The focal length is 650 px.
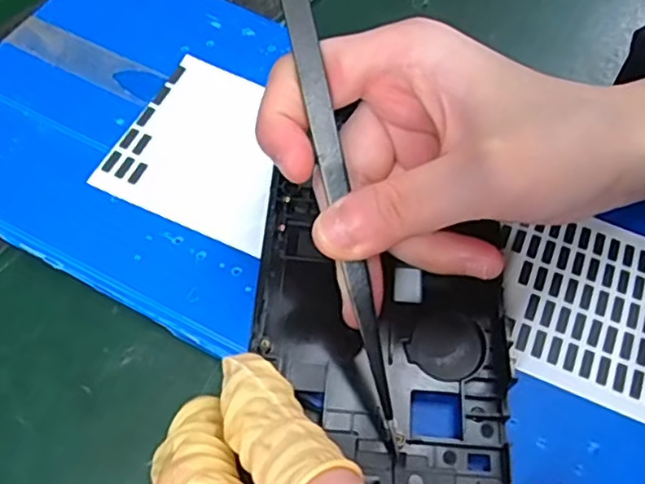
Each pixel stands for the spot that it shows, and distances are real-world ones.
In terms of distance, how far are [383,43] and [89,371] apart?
5.04 inches

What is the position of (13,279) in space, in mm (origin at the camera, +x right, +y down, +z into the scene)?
(-98, 12, 211)

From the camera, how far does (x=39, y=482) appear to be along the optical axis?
184 mm

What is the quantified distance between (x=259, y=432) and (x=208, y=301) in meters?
0.072

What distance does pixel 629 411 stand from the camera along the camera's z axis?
0.640 feet

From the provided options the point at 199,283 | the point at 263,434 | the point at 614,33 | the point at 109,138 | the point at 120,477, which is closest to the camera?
the point at 263,434

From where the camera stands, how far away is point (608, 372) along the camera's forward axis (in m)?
0.200

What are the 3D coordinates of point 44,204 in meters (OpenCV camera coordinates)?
(-0.092, -0.013, 0.219)

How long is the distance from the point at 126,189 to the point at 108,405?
0.071 m

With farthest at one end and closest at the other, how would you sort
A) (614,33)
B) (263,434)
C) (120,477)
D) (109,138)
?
(614,33) → (109,138) → (120,477) → (263,434)

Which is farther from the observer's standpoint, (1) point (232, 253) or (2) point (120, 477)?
(1) point (232, 253)

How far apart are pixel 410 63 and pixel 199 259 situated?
0.306ft

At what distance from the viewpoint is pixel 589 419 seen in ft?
0.636

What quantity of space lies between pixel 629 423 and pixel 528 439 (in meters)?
0.031

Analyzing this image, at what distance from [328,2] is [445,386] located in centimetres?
17.7

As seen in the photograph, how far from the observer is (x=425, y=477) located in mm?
178

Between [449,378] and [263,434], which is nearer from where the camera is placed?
[263,434]

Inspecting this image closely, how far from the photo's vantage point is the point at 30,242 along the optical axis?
212mm

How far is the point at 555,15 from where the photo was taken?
28.7cm

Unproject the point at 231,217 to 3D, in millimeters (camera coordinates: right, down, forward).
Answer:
(-30, -9, 218)

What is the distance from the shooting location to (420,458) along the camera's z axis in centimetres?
18.0

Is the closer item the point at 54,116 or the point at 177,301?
the point at 177,301

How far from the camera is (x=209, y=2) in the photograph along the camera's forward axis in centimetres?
26.7
